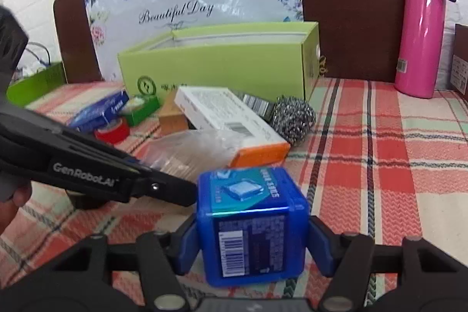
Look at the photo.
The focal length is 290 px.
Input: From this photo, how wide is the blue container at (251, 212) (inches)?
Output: Maybe 2 inches.
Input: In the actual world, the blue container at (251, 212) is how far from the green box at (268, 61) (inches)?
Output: I'd say 9 inches.
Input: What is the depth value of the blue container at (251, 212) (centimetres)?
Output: Close to 12 centimetres.
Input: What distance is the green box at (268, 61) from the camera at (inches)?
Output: About 13 inches.
